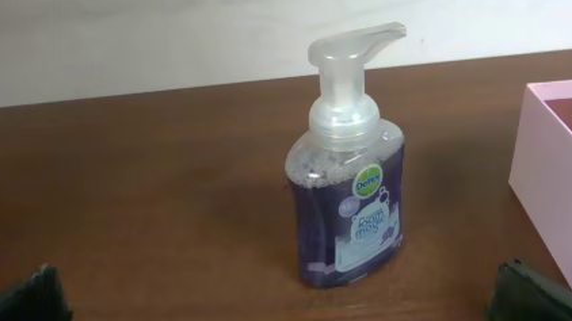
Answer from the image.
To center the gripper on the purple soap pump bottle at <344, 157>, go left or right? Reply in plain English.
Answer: Pretty sure it's right.
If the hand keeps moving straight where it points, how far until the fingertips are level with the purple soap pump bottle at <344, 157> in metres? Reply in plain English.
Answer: Approx. 0.152 m.
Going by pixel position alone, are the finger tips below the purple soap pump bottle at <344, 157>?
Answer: Yes.
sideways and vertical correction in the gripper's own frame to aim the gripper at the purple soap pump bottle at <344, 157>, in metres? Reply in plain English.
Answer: Go 0.037 m right and 0.053 m down.
